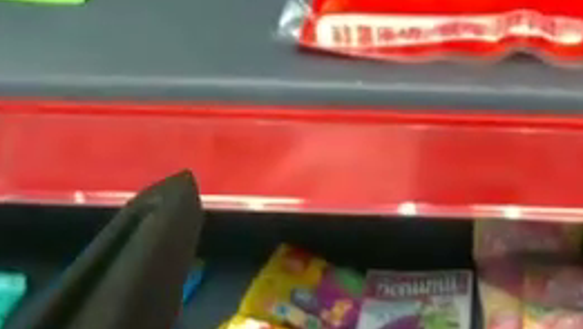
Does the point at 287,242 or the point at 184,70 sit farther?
the point at 287,242

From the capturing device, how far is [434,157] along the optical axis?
0.888 ft

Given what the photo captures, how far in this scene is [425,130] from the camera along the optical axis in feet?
0.88

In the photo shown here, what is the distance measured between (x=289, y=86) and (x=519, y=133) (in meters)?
0.09

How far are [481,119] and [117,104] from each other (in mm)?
137

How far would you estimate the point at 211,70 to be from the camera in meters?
0.30

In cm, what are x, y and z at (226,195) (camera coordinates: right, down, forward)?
(-2.4, 1.3, 29.4)

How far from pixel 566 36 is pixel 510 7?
0.02 m

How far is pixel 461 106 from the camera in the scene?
271 millimetres

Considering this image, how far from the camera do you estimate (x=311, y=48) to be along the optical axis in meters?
0.31

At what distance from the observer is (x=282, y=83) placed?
0.945ft

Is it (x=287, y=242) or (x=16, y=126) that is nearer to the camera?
(x=16, y=126)

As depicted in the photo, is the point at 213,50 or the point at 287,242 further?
the point at 287,242

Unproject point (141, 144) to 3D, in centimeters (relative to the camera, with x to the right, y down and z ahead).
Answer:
(-5.5, -0.6, 29.8)

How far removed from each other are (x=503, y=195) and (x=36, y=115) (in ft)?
0.59

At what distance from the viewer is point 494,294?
68.3 cm

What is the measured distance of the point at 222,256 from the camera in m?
0.77

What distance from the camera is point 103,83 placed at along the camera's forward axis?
0.998 ft

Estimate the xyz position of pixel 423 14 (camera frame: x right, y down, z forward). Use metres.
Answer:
(0.051, -0.057, 0.288)

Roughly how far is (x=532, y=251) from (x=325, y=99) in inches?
19.43

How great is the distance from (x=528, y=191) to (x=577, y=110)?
35mm
